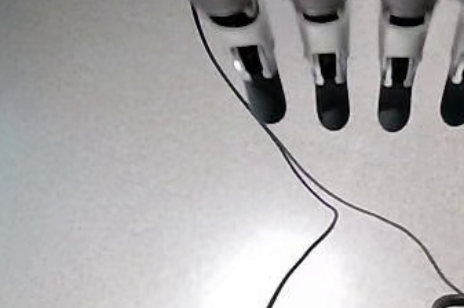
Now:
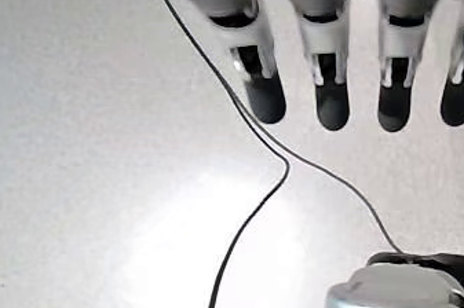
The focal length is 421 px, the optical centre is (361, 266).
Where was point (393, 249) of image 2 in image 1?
[454, 291]
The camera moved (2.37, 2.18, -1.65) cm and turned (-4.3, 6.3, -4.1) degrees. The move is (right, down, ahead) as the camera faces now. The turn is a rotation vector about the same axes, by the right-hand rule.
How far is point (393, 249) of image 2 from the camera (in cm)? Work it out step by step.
In image 1: (454, 291)
Lens distortion: small
Without the rotation = (454, 291) rotated by (4.3, -6.3, 4.1) degrees = (405, 264)
Parallax in y = 264 - 249 = 15 px
Pixels from centre = 264 - 266 = -2 px
Depth = (focal length * move down - pixels from centre * move ahead) / parallax = (421 * 2.18 - (-2) * (-1.65)) / 15 = (917.78 - 3.3) / 15 = 914.48 / 15 = 61.0 cm
